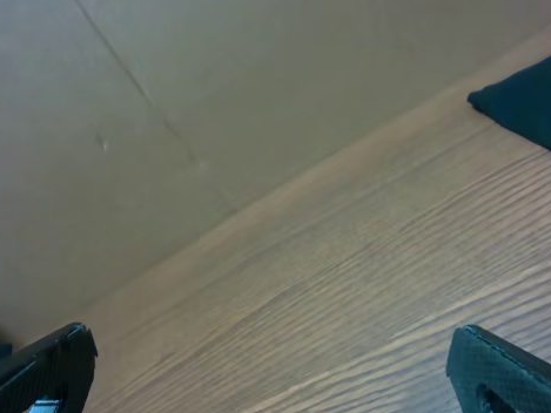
Looking through the camera, the spot at (504, 249) is about 0.306 meters away.
Depth comparison of the spot at (317, 370) and the spot at (82, 239): the farther is the spot at (82, 239).
The distance from the camera to the spot at (69, 117) is 0.557 meters.
The straight-line distance between the spot at (322, 363) and the spot at (55, 51) is 0.525 meters.
Of the pair the spot at (58, 134) and the spot at (322, 363), the one farther out is the spot at (58, 134).
The distance from the camera to the spot at (55, 51) is 0.516 meters.
The real-world distance between the spot at (58, 134) and the spot at (82, 239) is approximately 0.185 meters.
